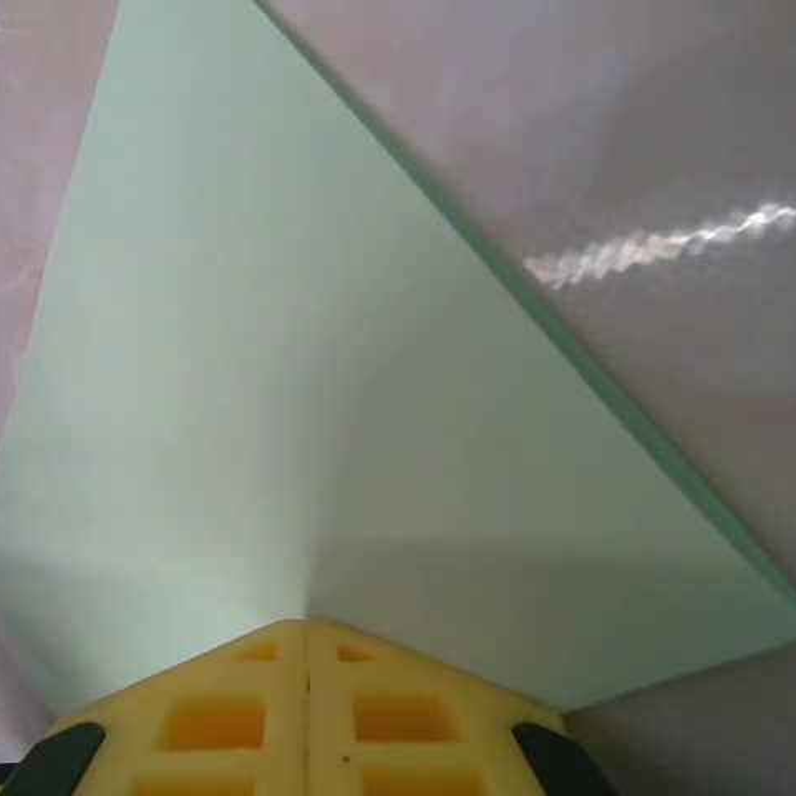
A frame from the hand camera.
Question: What translation, sideways and vertical only, points the jaws at the pale green paper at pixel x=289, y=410? Give it in centimetres.
Answer: Left: 0.3 cm and up: 3.6 cm

Question: how far do the fingers have to go forward to get to the pale green paper
Give it in centimetres.
Answer: 0.5 cm

